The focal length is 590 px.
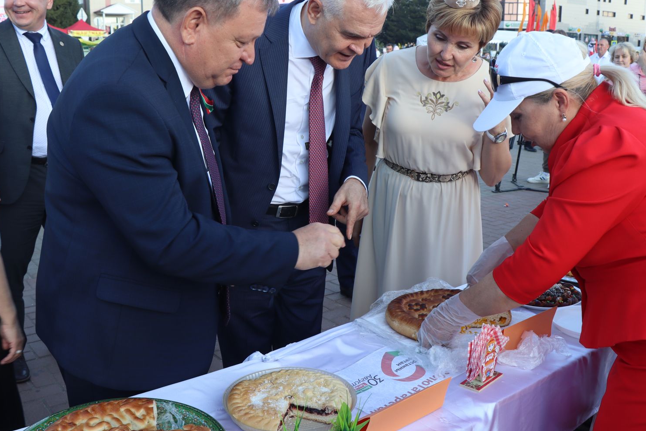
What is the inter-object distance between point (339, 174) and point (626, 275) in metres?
1.19

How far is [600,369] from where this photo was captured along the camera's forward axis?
2.01 m

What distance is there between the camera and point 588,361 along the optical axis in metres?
1.92

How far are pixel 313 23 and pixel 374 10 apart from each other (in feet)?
0.88

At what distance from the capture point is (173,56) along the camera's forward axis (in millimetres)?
1522

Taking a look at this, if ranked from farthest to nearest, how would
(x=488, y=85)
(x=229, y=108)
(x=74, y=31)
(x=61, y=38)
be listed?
(x=74, y=31) → (x=61, y=38) → (x=488, y=85) → (x=229, y=108)

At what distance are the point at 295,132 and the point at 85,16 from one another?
3979 cm

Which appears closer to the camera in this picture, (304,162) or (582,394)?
(582,394)

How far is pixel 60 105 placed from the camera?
4.89 feet

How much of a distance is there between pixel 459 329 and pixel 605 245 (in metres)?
0.49

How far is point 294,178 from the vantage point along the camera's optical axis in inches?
90.8

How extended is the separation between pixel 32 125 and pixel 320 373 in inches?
101

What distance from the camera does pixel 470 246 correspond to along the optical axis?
2.92 metres

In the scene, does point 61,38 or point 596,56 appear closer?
point 596,56

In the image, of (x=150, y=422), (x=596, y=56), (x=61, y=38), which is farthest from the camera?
(x=61, y=38)

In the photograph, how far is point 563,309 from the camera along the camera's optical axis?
2238 mm

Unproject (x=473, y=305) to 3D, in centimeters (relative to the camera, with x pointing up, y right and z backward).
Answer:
(-26, 43, -168)

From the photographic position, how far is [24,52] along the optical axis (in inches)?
135

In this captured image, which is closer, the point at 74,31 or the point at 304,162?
the point at 304,162

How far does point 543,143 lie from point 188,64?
3.31 ft

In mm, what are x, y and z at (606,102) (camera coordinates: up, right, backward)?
(304, 761, -1589)

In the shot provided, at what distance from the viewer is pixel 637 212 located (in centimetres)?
146

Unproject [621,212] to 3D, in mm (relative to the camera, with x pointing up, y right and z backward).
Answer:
(7, 726, -1440)
